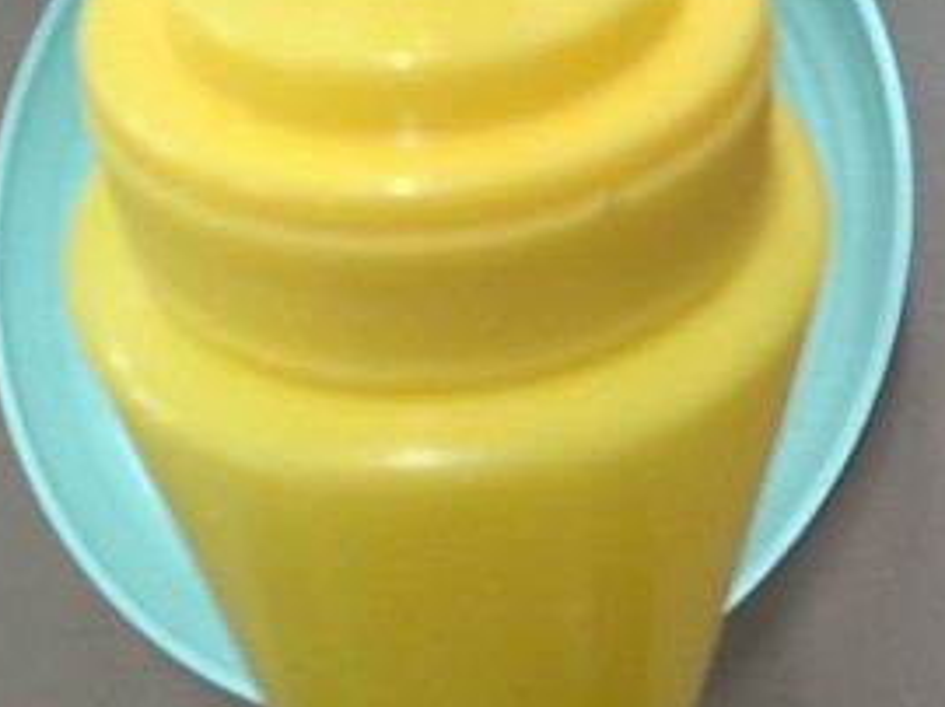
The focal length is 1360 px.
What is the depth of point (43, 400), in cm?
29.3
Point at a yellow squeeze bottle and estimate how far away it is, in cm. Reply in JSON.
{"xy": [446, 246], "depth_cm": 5.5}
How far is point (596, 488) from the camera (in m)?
0.06
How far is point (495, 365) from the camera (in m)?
0.06
